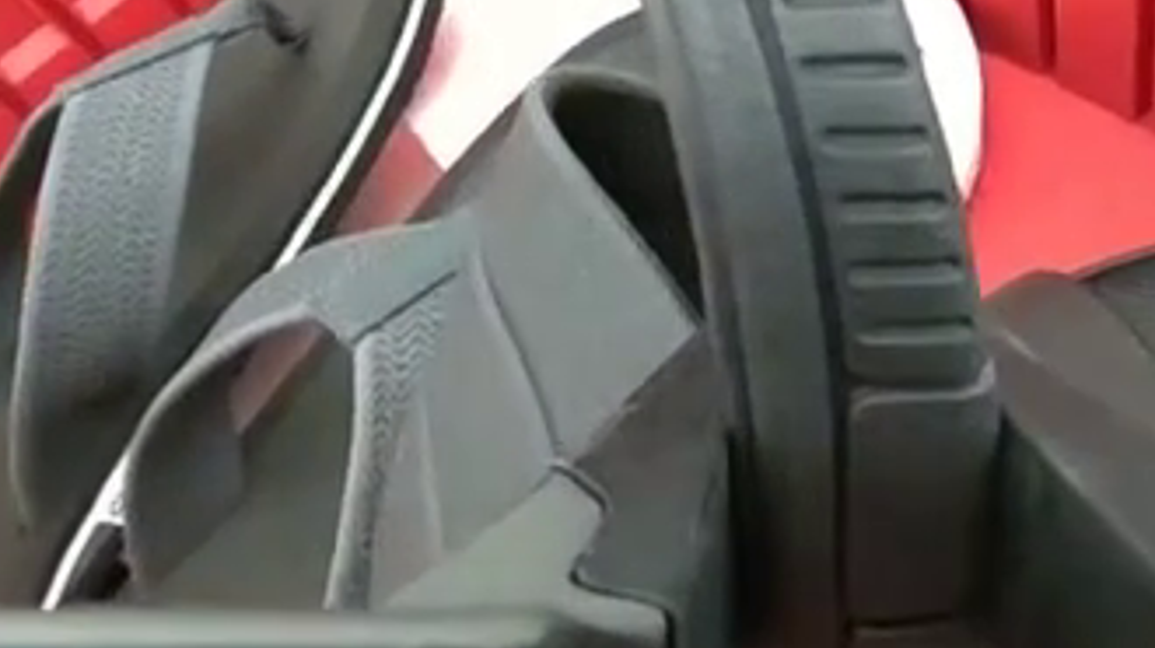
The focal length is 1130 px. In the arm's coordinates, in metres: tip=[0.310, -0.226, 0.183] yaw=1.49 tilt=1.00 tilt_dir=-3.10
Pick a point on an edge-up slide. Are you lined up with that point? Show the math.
Edge-up slide: pixel (799, 176)
Where the gripper would land if lowered straight down: (843, 373)
Gap right in the image ≈ 0.001 m
Gap up in the image ≈ -0.004 m
Image right, in the arm's axes = (cos(yaw), sin(yaw)) = (cos(1.49), sin(1.49)) = (0.081, 0.997)
Image up, in the arm's axes = (-sin(yaw), cos(yaw)) = (-0.997, 0.081)
Move = gap right × image right + gap up × image up = 0.001 × (0.081, 0.997) + (-0.004) × (-0.997, 0.081) = (0.004, 0.001) m
Target = tip + move = (0.310, -0.226) + (0.004, 0.001) = (0.314, -0.225) m
Distance to move = √(0.004² + 0.001²) = 0.004 m
Lined up (within 0.02 m)? 0.004 < 0.02, so yes
